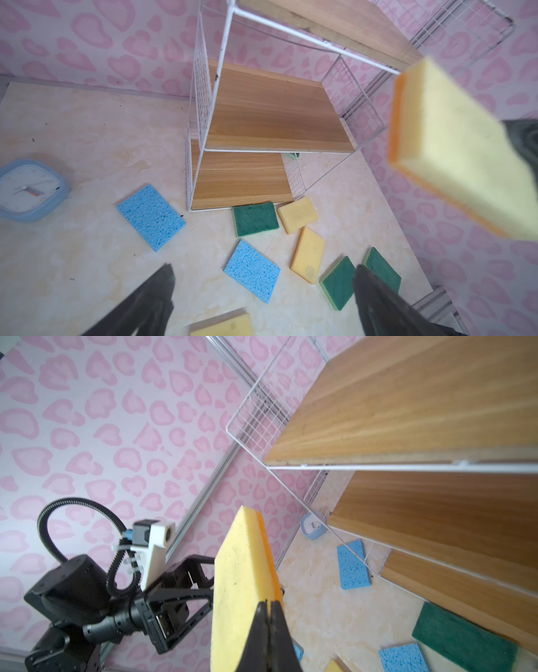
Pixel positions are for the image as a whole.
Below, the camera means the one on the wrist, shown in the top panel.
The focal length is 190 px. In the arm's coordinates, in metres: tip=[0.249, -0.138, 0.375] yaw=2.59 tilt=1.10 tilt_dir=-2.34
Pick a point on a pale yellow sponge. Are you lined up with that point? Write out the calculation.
Pale yellow sponge: pixel (454, 151)
Going straight down, the gripper lands at: (191, 293)
Gap right in the picture ≈ 0.085 m
Gap up in the picture ≈ 0.052 m
Picture right, in the arm's axes = (cos(yaw), sin(yaw)) = (cos(2.59), sin(2.59)) = (-0.852, 0.524)
Picture up, in the arm's axes = (-sin(yaw), cos(yaw)) = (-0.524, -0.852)
Move = gap right · picture right + gap up · picture up = 0.085 · (-0.852, 0.524) + 0.052 · (-0.524, -0.852) = (-0.100, 0.000) m
Target = tip + move = (0.249, -0.138) + (-0.100, 0.000) = (0.149, -0.138) m
Length of the move = √((-0.100)² + 0.000²) = 0.100 m
Lined up (within 0.02 m)? 0.100 ≥ 0.02, so no
